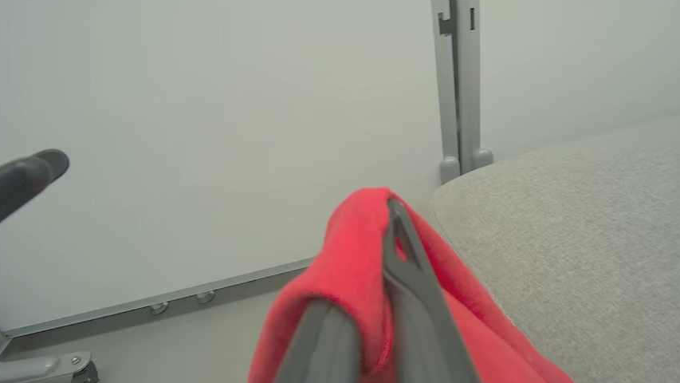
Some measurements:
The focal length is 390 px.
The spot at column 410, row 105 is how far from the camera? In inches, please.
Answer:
27.5 inches
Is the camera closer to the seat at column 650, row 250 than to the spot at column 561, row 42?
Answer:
yes
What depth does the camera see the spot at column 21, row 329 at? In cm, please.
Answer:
81.4 centimeters
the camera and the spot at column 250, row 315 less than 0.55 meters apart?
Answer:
no
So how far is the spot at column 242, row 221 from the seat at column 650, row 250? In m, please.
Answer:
0.640 meters
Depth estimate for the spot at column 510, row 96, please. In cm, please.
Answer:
71.2 centimeters
